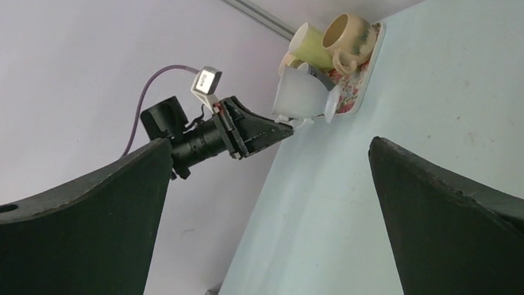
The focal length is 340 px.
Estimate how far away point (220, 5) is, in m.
0.940
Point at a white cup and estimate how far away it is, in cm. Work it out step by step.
Location: (305, 100)
Edge pixels: (301, 118), (312, 76)
Apparent size = √((312 - 301)² + (118 - 76)²) = 43 px
Real size ≈ 7.8 cm
Depth = focal length · real size / apparent size = 340 · 7.8 / 43 = 61.7 cm
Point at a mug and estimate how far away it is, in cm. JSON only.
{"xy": [305, 48], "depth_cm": 77.4}
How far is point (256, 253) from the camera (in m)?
0.750
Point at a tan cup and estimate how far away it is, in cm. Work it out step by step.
Location: (349, 40)
Edge pixels: (332, 23), (366, 61)
Apparent size = √((366 - 332)² + (61 - 23)²) = 51 px
Real size ≈ 10.9 cm
Depth = focal length · real size / apparent size = 340 · 10.9 / 51 = 72.7 cm
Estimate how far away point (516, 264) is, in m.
0.061
